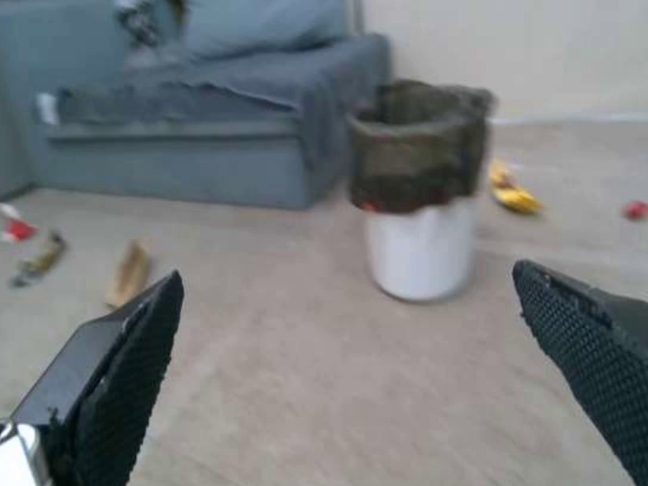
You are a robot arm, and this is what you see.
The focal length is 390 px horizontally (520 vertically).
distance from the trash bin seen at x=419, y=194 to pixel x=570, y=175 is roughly 68.0 cm
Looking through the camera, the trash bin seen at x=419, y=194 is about 67.1 cm away.
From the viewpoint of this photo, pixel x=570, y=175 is 109.8 cm away.
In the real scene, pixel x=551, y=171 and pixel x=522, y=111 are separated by 49.8 cm, point to point.
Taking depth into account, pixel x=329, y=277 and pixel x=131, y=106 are 87.1 cm apart.
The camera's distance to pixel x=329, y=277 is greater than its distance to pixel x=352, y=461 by 36.3 cm.
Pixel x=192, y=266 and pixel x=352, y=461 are 61.0 cm apart.
